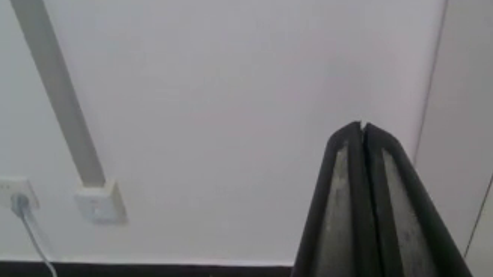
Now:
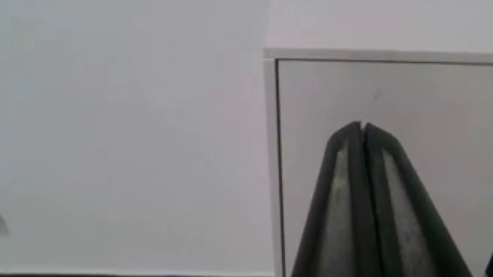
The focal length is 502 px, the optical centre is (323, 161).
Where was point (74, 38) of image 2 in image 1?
[236, 34]
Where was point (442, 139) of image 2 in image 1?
out of view
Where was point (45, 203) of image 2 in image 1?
[173, 195]
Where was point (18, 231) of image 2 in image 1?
[141, 222]
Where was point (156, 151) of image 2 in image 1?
[291, 143]
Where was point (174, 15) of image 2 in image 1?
[336, 12]
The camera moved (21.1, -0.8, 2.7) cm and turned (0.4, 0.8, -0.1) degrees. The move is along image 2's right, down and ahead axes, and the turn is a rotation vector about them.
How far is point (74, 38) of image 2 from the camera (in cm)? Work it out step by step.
In image 1: (236, 34)
Lens distortion: small
Without the rotation = (236, 34) rotated by (-0.4, -0.8, 0.1) degrees = (229, 37)
Shift in x = 229 - 74 = 155 px
Pixels from centre = 229 - 323 = -94 px
Depth = (focal length * move right - pixels from centre * move ahead) / shift = (502 * 21.1 - (-94) * 2.7) / 155 = (10592.2 - (-253.8)) / 155 = 10846 / 155 = 70.0 cm
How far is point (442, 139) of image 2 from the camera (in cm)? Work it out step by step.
In image 1: out of view, so can't triangulate
Estimated depth ~ 45.5 cm
